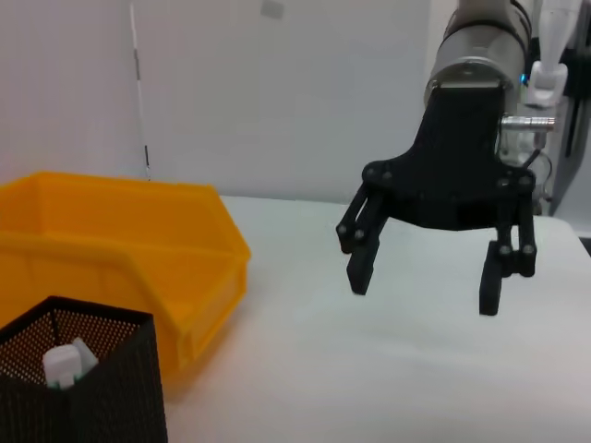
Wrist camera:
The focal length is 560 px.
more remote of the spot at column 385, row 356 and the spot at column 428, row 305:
the spot at column 428, row 305
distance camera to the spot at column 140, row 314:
313 mm
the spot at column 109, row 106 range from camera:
742 mm
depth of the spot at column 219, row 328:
453 mm
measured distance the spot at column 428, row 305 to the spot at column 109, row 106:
480 mm
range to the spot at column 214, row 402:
409 mm
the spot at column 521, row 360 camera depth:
454 mm
